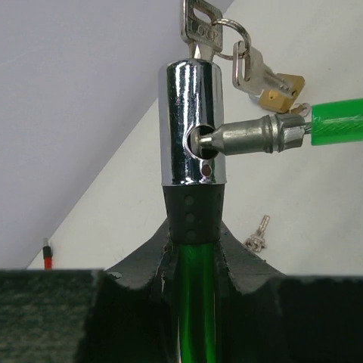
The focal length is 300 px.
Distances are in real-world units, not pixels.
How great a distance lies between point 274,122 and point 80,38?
520 millimetres

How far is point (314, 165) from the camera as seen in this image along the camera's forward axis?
0.989 ft

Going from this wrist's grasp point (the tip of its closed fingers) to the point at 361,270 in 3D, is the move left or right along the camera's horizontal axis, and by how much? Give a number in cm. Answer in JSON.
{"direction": "right", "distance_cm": 14.0}

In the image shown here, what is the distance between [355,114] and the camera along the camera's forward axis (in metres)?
0.092

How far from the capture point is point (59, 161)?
623 millimetres

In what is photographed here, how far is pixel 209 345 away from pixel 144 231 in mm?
355

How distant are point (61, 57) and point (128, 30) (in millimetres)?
129

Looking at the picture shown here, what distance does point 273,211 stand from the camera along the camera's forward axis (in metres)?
0.313

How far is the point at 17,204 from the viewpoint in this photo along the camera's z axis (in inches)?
25.14

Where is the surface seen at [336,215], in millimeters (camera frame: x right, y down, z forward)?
(143, 32, 265)

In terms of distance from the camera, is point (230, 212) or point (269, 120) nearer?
point (269, 120)

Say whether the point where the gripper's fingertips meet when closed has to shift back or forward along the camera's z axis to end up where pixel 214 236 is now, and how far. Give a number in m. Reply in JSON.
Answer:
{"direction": "back", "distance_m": 0.044}

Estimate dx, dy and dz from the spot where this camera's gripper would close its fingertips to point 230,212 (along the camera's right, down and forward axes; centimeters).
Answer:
(5.2, 1.8, 20.3)

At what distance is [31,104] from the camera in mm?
545

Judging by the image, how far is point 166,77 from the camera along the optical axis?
10.2 cm

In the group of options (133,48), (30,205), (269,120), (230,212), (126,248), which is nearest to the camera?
(269,120)

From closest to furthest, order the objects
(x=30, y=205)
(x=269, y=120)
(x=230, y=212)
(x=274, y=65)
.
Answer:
(x=269, y=120) → (x=230, y=212) → (x=274, y=65) → (x=30, y=205)

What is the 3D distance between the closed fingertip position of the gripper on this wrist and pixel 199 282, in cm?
4.9

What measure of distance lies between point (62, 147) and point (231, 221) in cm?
41.4

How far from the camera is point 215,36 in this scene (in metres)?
0.113

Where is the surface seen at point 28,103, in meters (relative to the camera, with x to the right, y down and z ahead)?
(-0.274, -0.140, 0.543)

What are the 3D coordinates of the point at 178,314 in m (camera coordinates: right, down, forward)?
(-0.001, 0.047, 0.103)

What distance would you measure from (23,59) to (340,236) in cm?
53.8

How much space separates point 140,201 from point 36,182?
0.898 feet

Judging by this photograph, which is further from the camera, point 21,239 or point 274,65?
point 21,239

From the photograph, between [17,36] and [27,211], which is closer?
[17,36]

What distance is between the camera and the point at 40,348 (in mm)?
30
